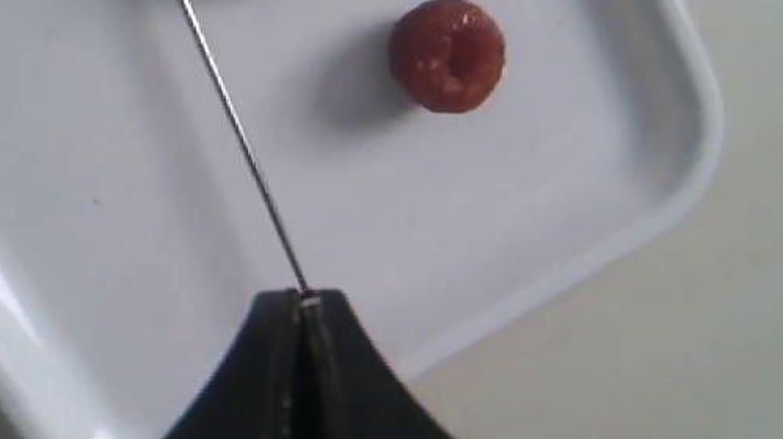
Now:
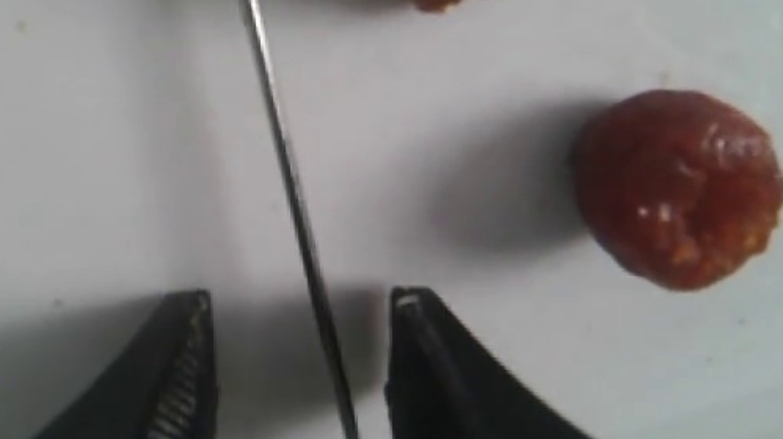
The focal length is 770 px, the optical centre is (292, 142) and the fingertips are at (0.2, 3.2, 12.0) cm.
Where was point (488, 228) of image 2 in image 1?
[349, 111]
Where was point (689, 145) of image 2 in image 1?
[439, 22]
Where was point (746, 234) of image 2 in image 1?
[489, 71]
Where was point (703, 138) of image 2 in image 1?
[445, 17]
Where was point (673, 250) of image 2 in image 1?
[443, 84]
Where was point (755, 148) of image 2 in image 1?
[473, 16]
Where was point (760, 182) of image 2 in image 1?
[483, 36]
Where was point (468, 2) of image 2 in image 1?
out of view
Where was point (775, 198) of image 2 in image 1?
[498, 45]
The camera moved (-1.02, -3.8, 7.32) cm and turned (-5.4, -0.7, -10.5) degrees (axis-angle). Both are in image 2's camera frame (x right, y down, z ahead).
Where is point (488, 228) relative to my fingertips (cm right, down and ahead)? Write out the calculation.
In image 1: (349, 111)
Lens distortion: small
Corrected for the turn = (349, 111) rotated by (5.4, 0.7, 10.5) degrees = (370, 50)
Shift in y = 50 - 228 = -178 px
Pixels from centre = 50 - 142 = -92 px
Depth = (focal length × move down - pixels from centre × move ahead) / shift = (770 × (-3.8) - (-92) × 7.32) / (-178) = (-2926 - (-673.44)) / (-178) = -2252.56 / (-178) = 12.7 cm
Right of the camera = (x - centre x) × depth / focal length = (488 - 292) × 12.7 / 770 = 3.2 cm
Down from the camera = (y - centre y) × depth / focal length = (228 - 142) × 12.7 / 770 = 1.4 cm
Offset = (right, down, depth) - fingertips = (3.2, 1.4, 12.7) - (0.2, 3.2, 12.0) = (3.0, -1.8, 0.7) cm
Would the fingertips close on that exact spot? maybe
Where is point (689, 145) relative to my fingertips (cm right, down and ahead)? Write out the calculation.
In image 1: (439, 22)
Lens distortion: small
Corrected for the turn = (439, 22) rotated by (5.4, 0.7, 10.5) degrees = (478, -23)
Shift in x = 478 - 689 = -211 px
Pixels from centre = 478 - 292 = 186 px
Depth = (focal length × move right - pixels from centre × move ahead) / shift = (770 × (-1.02) - 186 × 7.32) / (-211) = (-785.4 - 1361.52) / (-211) = -2146.92 / (-211) = 10.2 cm
Right of the camera = (x - centre x) × depth / focal length = (689 - 292) × 10.2 / 770 = 5.3 cm
Down from the camera = (y - centre y) × depth / focal length = (145 - 142) × 10.2 / 770 = 0.0 cm
Offset = (right, down, depth) - fingertips = (5.3, 0.0, 10.2) - (0.2, 3.2, 12.0) = (5.1, -3.2, -1.8) cm
Would the fingertips close on that exact spot? no
